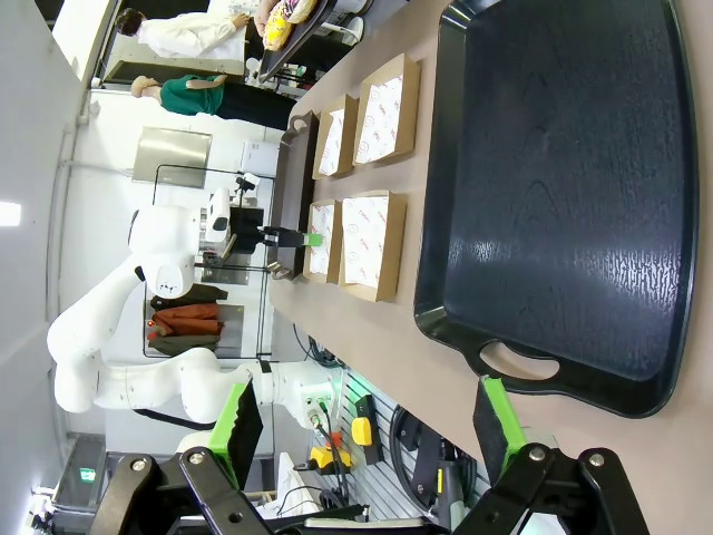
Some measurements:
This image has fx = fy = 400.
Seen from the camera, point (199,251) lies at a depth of 0.67 m.
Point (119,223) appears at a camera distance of 3.49 m.
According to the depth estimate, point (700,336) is 0.18 m from the camera.
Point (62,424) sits 3.37 m from the camera.
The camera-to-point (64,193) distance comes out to 3.15 m.
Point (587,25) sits 0.25 m from the camera.
